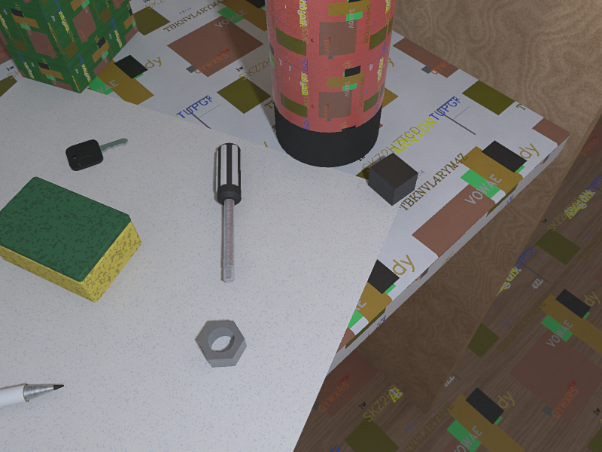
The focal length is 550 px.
Depth of the spot at pixel (369, 53) from the viewer (mm)? No need to be exact. Answer in a sentence.
Seen from the camera, the spot at pixel (369, 53) lies at a depth of 362 mm.

Along the viewing direction, how far away is the spot at pixel (314, 382) (mm)? No need to be exact. Answer in a sentence.
Along the camera's viewing axis, the spot at pixel (314, 382) is 343 mm out.

Is the gap between the camera and the key at pixel (89, 153) smaller than 800 mm?
yes

Is the block at pixel (392, 178) more remote from the camera than the spot at pixel (92, 41)?
no

The screwdriver at pixel (229, 199) is how far from the camera (mm)? No need to be exact. Answer in a sentence.
The camera's distance to the screwdriver at pixel (229, 199) comes out to 410 mm.

What's the distance to the nut at pixel (218, 332) from the camera position (mm)? No need to be exact. Answer in a sentence.
The camera sees the nut at pixel (218, 332) at a depth of 356 mm.

Tell me the distance from the camera to the spot at pixel (0, 48). In mm, please. No need to be exact. Answer in a sentence.
The distance from the camera to the spot at pixel (0, 48) is 544 mm.

